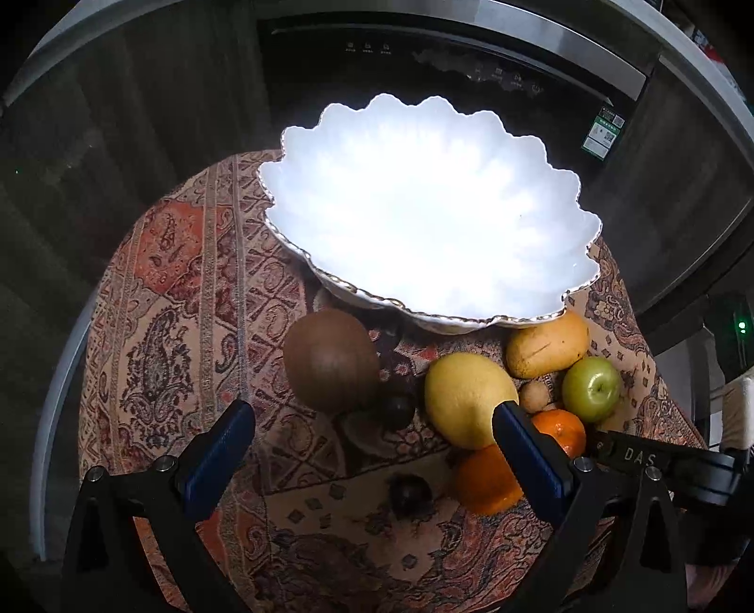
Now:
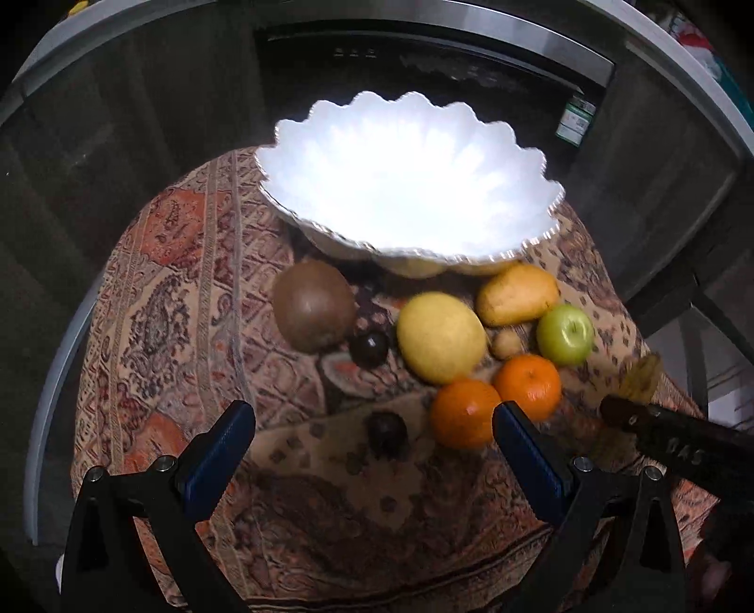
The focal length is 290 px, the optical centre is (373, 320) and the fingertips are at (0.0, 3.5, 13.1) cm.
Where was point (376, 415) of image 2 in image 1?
[398, 477]
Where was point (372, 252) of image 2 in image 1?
[400, 310]
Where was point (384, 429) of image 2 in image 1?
[406, 490]
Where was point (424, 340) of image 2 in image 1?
[451, 401]
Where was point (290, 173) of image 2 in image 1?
[300, 193]
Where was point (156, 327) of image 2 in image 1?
[155, 369]
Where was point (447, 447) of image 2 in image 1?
[470, 506]
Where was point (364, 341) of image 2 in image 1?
[387, 403]
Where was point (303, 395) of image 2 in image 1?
[321, 456]
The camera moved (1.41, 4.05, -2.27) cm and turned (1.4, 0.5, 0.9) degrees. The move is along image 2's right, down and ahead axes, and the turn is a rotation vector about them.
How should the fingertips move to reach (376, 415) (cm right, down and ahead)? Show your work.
Match in image 1: (398, 477)
Lens distortion: too large to triangulate
Estimated depth ≈ 16.9 cm
Right of the camera ≈ 0.2 cm
Down from the camera ≈ 5.7 cm
From the fingertips = (right, down, depth) - fingertips = (0.2, 5.7, 16.9) - (0.0, 3.5, 13.1) = (0.2, 2.2, 3.8) cm
If I closed now, would that point be between the fingertips? no
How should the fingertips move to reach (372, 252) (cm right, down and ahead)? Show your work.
Match in image 1: (400, 310)
Lens distortion: small
Corrected for the turn = (400, 310) rotated by (-1.4, -0.5, -0.9) degrees = (397, 317)
Parallax in y = 317 - 252 = 65 px
Pixels from centre = 317 - 320 = -3 px
Depth = (focal length × move down - pixels from centre × move ahead) / parallax = (290 × 4.05 - (-3) × (-2.27)) / 65 = (1174.5 - 6.81) / 65 = 1167.69 / 65 = 18.0 cm
Right of the camera = (x - centre x) × depth / focal length = (372 - 373) × 18.0 / 290 = -0.1 cm
Down from the camera = (y - centre y) × depth / focal length = (252 - 320) × 18.0 / 290 = -4.2 cm
From the fingertips = (right, down, depth) - fingertips = (-0.1, -4.2, 18.0) - (0.0, 3.5, 13.1) = (-0.1, -7.7, 4.9) cm
If I closed now, would that point be between the fingertips? no
